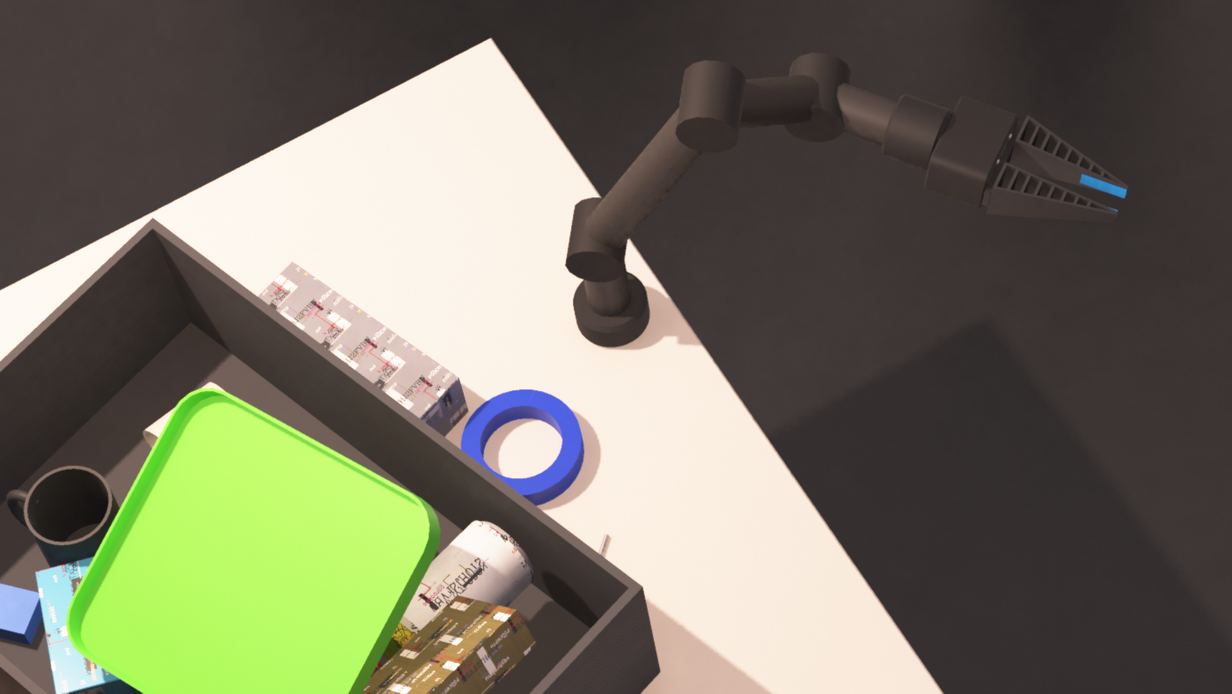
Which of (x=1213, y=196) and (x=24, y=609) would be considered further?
(x=1213, y=196)

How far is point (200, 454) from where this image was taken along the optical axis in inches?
112.91

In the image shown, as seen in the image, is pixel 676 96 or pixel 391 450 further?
pixel 676 96

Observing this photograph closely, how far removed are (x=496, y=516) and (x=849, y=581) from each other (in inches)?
12.72

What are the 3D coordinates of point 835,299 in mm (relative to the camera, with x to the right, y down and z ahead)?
(275, -59, 4136)

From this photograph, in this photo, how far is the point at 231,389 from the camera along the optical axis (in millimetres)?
3120

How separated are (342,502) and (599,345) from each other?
1.305 feet

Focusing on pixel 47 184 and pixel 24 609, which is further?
pixel 47 184

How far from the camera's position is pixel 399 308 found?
315.0 centimetres

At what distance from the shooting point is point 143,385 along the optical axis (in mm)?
3132

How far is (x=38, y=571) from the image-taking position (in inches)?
119.72

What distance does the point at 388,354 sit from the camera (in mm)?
3050

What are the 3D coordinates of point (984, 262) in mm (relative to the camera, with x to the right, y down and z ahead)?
(461, -106, 4142)

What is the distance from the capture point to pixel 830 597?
9.680 feet

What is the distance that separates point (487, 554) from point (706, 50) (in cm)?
162.4

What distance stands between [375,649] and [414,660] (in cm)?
4.8

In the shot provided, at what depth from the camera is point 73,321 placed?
3004 millimetres
